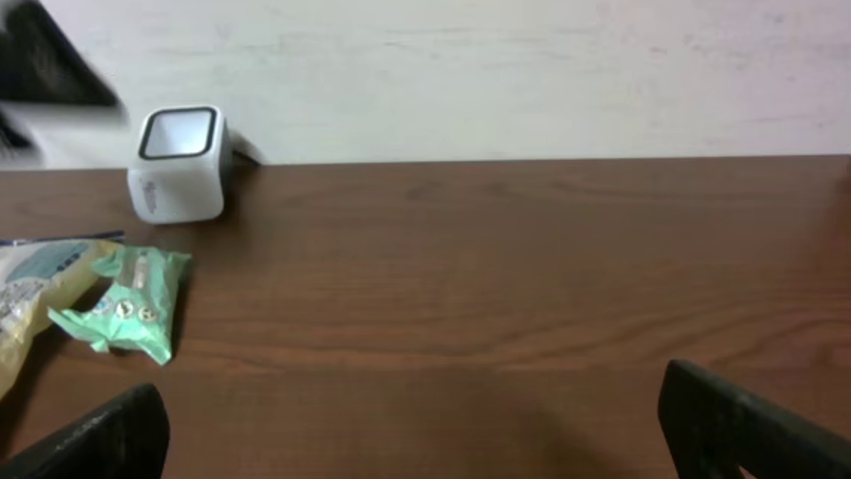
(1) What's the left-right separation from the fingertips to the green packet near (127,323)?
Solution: About 18.5 cm left, I think.
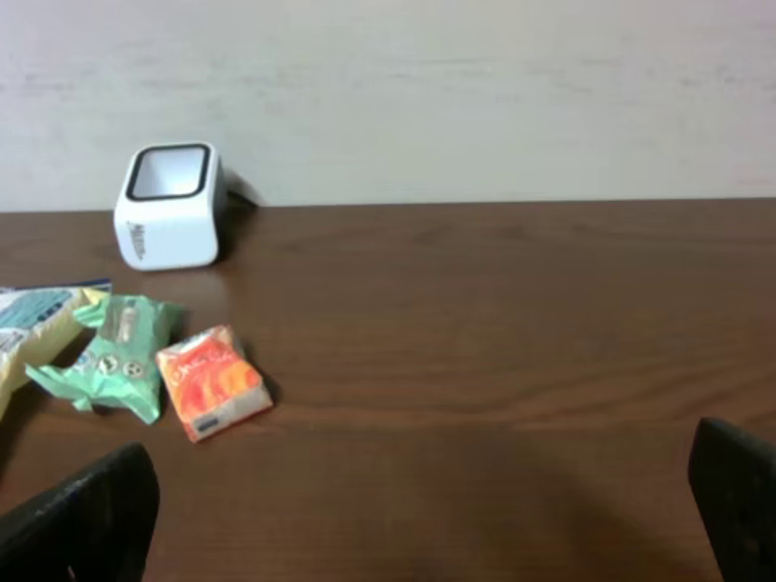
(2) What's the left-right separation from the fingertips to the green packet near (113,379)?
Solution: About 18.5 cm left, I think.
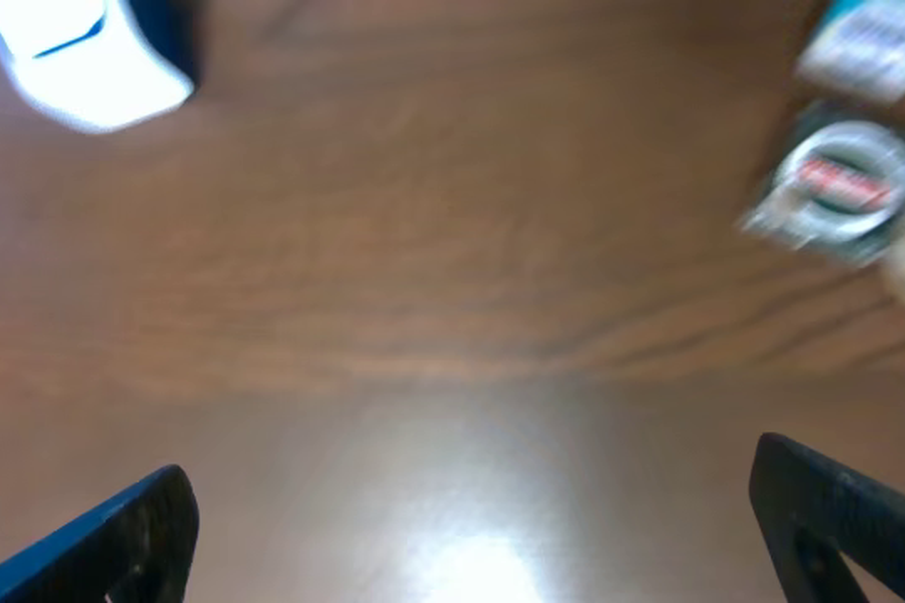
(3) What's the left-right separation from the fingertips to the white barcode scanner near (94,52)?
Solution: About 21.8 cm left, I think.
